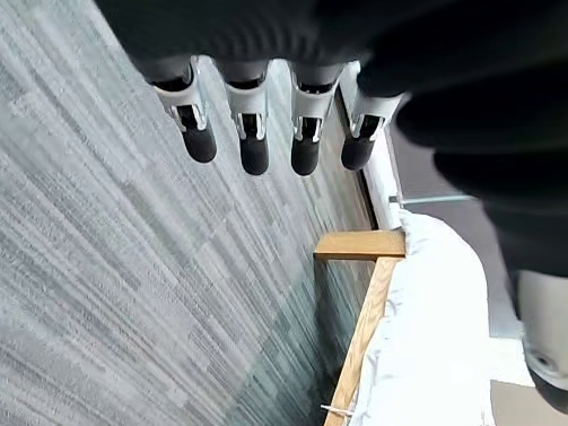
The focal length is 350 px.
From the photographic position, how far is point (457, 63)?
0.070 meters

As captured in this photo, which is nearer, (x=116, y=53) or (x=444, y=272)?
(x=116, y=53)

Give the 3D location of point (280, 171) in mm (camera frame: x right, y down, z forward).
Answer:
(-10, -136, 1175)

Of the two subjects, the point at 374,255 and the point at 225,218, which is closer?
the point at 225,218

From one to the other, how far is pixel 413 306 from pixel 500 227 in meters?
0.928

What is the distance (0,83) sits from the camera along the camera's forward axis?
558 mm

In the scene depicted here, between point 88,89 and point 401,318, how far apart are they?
884mm

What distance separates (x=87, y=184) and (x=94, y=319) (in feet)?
0.793

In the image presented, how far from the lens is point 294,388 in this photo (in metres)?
1.196

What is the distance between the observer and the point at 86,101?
2.174 ft

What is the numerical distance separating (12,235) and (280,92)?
0.859 metres

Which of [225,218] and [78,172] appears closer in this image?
[78,172]

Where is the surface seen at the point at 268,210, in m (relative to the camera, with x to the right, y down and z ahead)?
(-0.048, -0.006, 1.110)

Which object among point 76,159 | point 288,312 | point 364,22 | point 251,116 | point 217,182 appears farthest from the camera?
point 288,312

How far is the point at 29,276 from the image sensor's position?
1.875 feet

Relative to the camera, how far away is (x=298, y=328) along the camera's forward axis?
1.235 metres

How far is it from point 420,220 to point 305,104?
3.833ft

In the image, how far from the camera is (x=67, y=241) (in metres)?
0.620

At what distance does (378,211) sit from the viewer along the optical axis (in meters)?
1.995

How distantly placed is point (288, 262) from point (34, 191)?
760mm

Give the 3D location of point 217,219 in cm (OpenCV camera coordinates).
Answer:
(-17.0, 1.9, 91.9)

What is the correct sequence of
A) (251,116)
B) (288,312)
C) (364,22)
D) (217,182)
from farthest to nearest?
(288,312) > (217,182) > (251,116) > (364,22)

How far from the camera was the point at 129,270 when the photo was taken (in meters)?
0.710
